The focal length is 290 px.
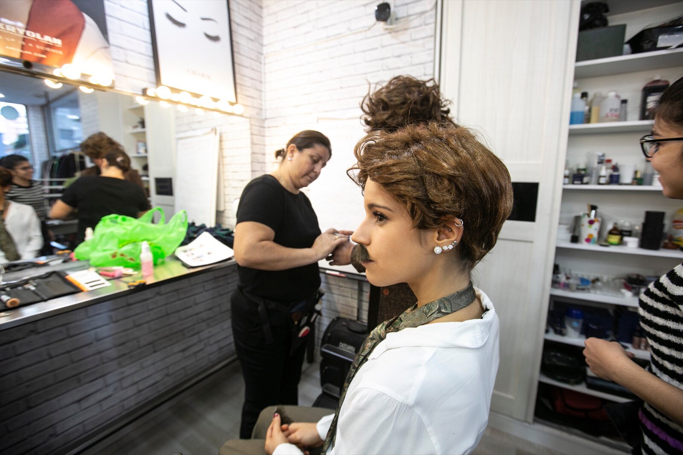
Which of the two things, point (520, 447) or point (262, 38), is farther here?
point (262, 38)

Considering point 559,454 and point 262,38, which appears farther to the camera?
point 262,38

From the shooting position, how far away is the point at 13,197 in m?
1.49

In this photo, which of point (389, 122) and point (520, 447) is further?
point (520, 447)

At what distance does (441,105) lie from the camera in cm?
119

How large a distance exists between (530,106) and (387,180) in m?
1.58

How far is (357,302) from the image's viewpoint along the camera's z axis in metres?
2.61

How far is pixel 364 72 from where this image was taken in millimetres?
2340

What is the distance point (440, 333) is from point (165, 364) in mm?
2406

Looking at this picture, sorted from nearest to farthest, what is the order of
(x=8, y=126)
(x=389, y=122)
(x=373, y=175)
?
(x=373, y=175) → (x=389, y=122) → (x=8, y=126)

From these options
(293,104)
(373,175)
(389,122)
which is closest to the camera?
(373,175)

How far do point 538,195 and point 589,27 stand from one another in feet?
3.35

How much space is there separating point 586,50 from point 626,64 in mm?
239

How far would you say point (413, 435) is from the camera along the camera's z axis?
56 centimetres

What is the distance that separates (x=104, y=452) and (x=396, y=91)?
8.68 ft

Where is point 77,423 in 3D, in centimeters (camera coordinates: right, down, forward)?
(-162, 120, 177)

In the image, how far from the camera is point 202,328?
2.50 metres

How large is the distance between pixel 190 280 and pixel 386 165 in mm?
2268

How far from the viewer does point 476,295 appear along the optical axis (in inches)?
31.1

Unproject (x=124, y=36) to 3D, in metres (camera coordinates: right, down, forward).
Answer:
(-1.42, -1.25, 1.89)

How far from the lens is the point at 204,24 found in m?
2.30

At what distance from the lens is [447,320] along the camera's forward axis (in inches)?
26.0

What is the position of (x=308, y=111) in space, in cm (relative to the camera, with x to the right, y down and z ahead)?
(-30, -106, 263)
